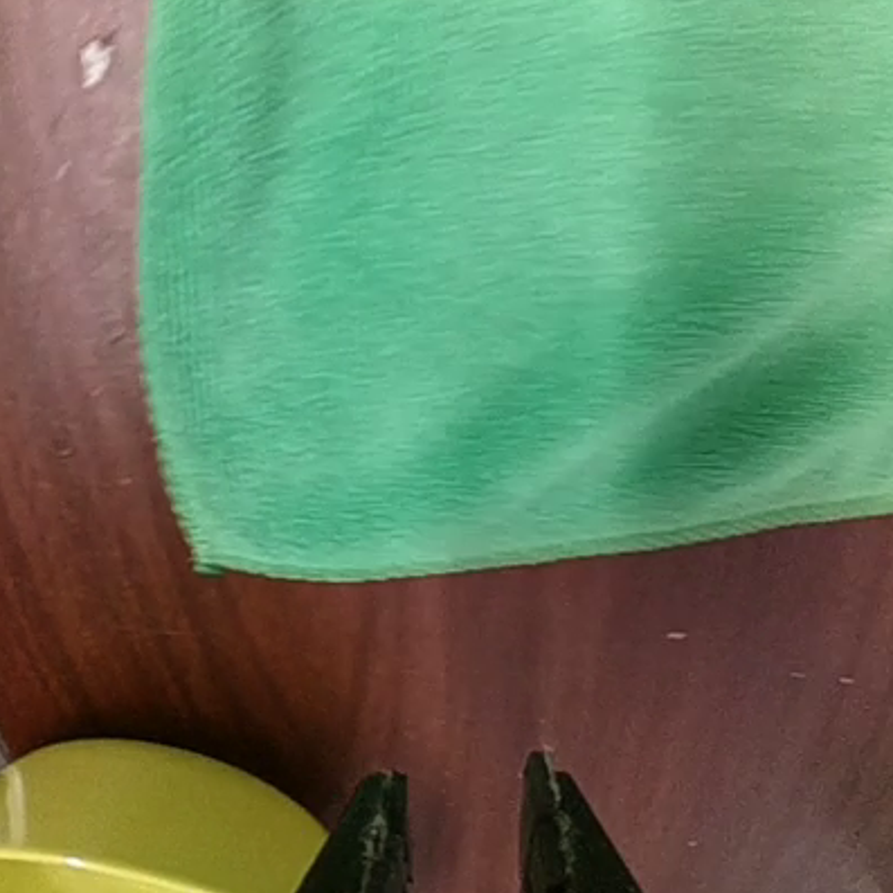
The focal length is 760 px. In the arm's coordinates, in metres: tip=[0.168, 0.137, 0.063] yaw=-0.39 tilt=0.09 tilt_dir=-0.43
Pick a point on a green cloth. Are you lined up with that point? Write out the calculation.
Green cloth: pixel (637, 205)
Where the gripper would land: (438, 561)
Gap right in the picture ≈ 0.035 m
Gap up in the picture ≈ 0.067 m
Picture right, in the arm's axes = (cos(yaw), sin(yaw)) = (cos(-0.39), sin(-0.39)) = (0.925, -0.380)
Picture up, in the arm's axes = (-sin(yaw), cos(yaw)) = (0.380, 0.925)
Move = gap right · picture right + gap up · picture up = 0.035 · (0.925, -0.380) + 0.067 · (0.380, 0.925) = (0.058, 0.049) m
New position = tip + move = (0.168, 0.137) + (0.058, 0.049) = (0.226, 0.186) m
Length of the move = √(0.058² + 0.049²) = 0.076 m
Lined up (within 0.02 m)? 0.076 ≥ 0.02, so no
